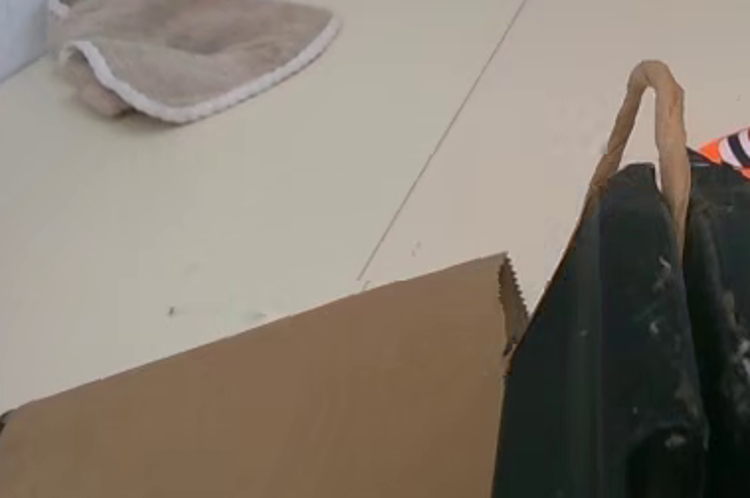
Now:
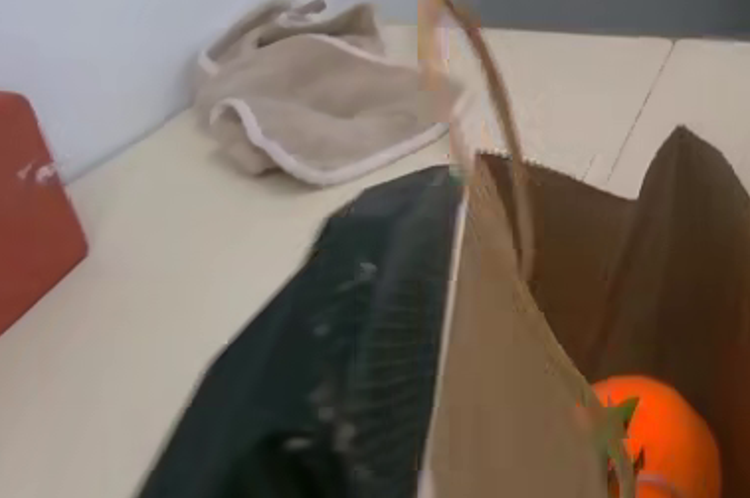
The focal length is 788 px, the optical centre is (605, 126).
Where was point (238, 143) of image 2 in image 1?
[89, 85]
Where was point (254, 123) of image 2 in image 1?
[102, 64]
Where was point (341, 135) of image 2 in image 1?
[199, 71]
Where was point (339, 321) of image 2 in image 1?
on the gripper
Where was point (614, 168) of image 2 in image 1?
[476, 87]
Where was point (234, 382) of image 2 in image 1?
on the gripper
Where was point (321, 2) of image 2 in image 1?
out of view
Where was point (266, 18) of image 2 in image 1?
out of view
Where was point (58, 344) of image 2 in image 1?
out of view
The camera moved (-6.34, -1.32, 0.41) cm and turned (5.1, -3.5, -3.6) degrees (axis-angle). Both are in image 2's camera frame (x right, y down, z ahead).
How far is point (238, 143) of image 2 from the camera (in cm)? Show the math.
Same point in image 1: (89, 85)
Lens distortion: too large to triangulate
Depth ≈ 56.8 cm
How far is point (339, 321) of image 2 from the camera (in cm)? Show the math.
Same point in image 1: it moves with the camera, so can't triangulate
Depth ≈ 6.7 cm
